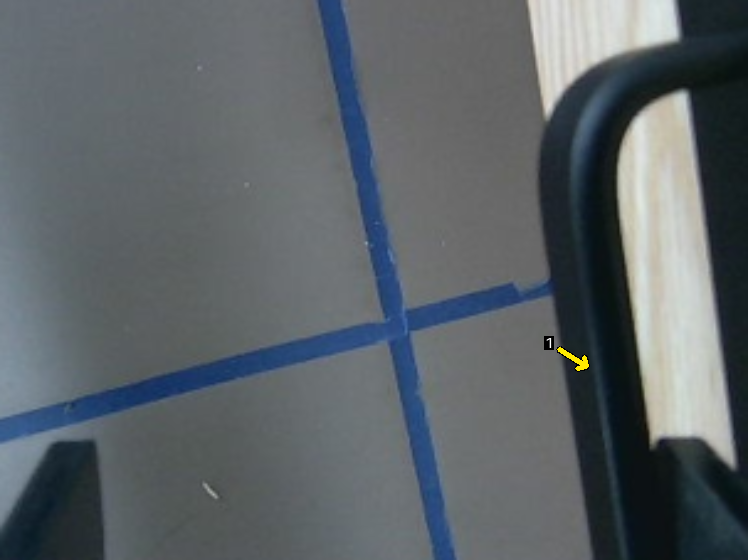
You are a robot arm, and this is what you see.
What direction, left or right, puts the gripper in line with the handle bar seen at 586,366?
Right!
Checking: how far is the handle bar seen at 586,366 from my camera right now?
About 13.6 centimetres.
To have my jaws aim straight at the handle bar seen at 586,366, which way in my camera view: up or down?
Move up in the image.
